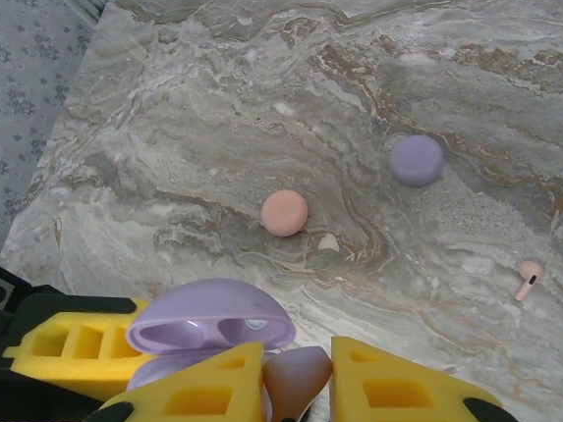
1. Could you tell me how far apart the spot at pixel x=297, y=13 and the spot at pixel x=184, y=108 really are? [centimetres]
about 19.9 cm
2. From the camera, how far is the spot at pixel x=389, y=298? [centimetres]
about 33.6 cm
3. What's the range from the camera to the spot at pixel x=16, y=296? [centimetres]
about 15.6 cm
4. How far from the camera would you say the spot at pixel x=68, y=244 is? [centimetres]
about 53.9 cm
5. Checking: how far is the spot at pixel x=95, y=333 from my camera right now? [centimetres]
about 12.7 cm
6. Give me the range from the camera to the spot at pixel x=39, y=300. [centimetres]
about 13.1 cm
